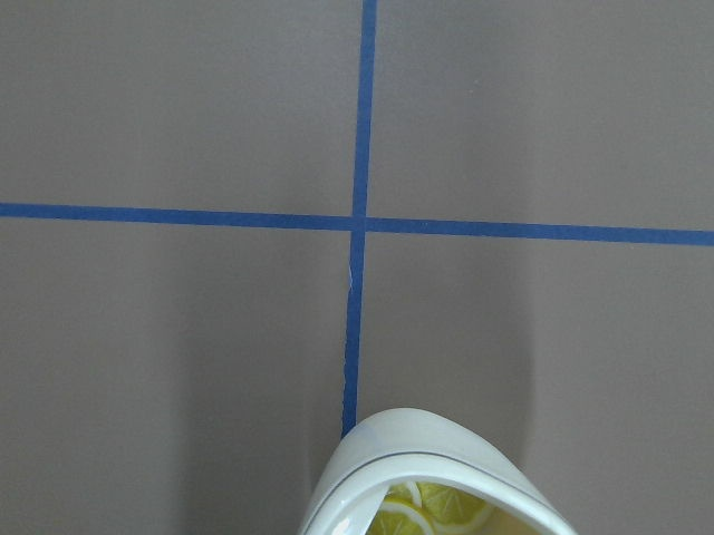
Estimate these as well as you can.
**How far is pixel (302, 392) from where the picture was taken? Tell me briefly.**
Estimated at 35.7 cm.

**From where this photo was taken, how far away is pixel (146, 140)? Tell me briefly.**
36.8 cm.

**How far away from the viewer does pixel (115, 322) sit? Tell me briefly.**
Approximately 36.2 cm.

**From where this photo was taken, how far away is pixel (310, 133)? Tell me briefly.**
Approximately 36.5 cm.

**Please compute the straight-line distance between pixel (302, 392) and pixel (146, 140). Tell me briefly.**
It comes to 21.0 cm.

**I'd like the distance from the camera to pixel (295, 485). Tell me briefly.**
35.4 cm from the camera.

